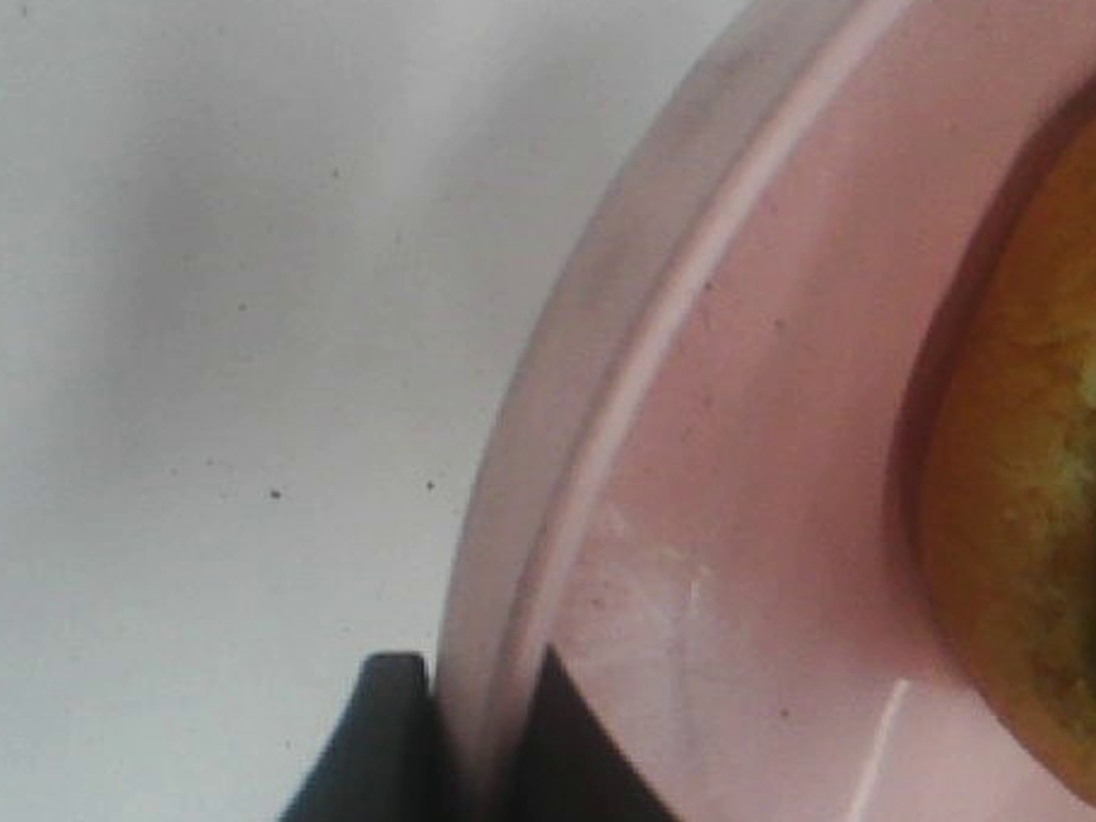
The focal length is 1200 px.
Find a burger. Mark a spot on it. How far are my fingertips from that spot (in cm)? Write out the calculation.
Where the fingertips would meet: at (436, 733), depth: about 12.0 cm
Burger: at (1058, 514), depth: about 12.8 cm
Forward = object depth - fingertip depth = 12.8 - 12.0 = 0.8 cm
Right of the fingertips: about 6.6 cm
Down from the fingertips: about -2.1 cm
Total distance = sqrt(forward^2 + right^2 + down^2) = sqrt(0.8^2 + 6.6^2 + (-2.1)^2) = 7.0 cm
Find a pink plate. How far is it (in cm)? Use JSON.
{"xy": [743, 490], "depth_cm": 13.0}
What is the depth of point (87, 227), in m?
0.200
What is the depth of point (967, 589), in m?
0.137
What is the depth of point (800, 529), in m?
0.136
